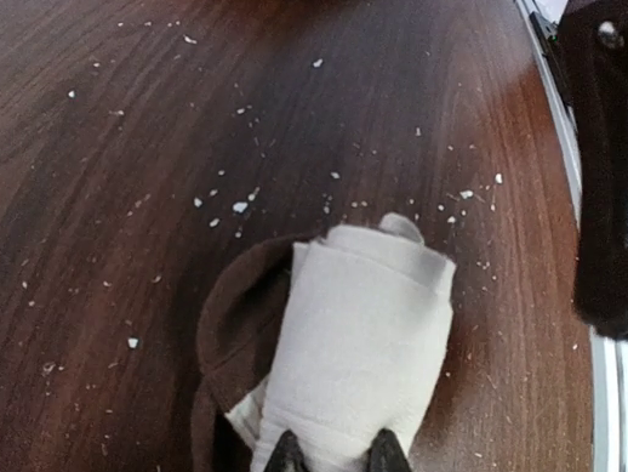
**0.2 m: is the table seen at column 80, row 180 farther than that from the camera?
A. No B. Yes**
A

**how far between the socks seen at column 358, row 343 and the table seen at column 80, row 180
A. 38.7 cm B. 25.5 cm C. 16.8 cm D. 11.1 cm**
D

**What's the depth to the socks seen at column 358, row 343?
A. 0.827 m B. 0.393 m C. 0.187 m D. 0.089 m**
D

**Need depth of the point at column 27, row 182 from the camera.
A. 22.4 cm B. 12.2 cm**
B

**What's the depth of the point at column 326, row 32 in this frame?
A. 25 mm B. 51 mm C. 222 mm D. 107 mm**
C

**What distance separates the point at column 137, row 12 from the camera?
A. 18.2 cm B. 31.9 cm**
A

